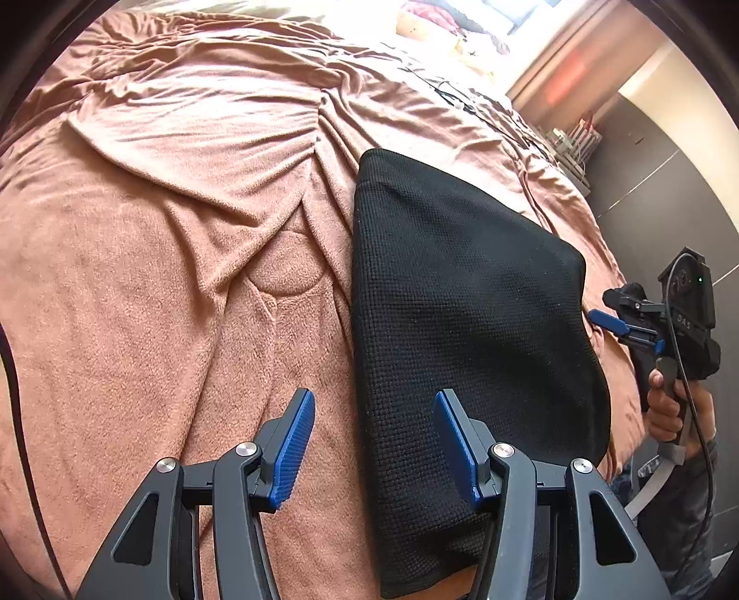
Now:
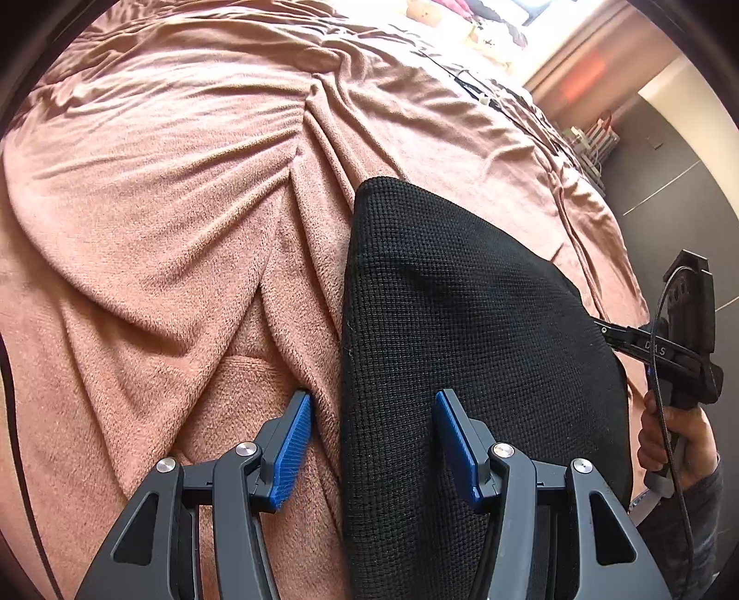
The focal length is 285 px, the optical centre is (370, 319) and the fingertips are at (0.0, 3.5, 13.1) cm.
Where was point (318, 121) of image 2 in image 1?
[329, 121]
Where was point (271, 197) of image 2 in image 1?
[304, 162]
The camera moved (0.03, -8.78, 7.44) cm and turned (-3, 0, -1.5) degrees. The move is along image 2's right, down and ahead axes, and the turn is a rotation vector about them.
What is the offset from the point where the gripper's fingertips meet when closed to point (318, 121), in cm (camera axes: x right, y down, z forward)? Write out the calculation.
Same point in image 1: (329, 121)
Lens distortion: too large to triangulate
Depth ~ 19.0 cm
Right of the camera ~ -4.3 cm
Down from the camera ~ -16.3 cm
From the fingertips = (right, down, depth) - fingertips = (-4.3, -16.3, 19.0) - (0.0, 3.5, 13.1) = (-4.3, -19.8, 5.9) cm
Between the fingers? no
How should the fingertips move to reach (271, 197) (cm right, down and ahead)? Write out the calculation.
Same point in image 1: (304, 162)
Lens distortion: too large to triangulate
Depth ~ 14.7 cm
Right of the camera ~ -5.7 cm
Down from the camera ~ -7.1 cm
From the fingertips = (right, down, depth) - fingertips = (-5.7, -7.1, 14.7) - (0.0, 3.5, 13.1) = (-5.7, -10.6, 1.6) cm
Between the fingers? no
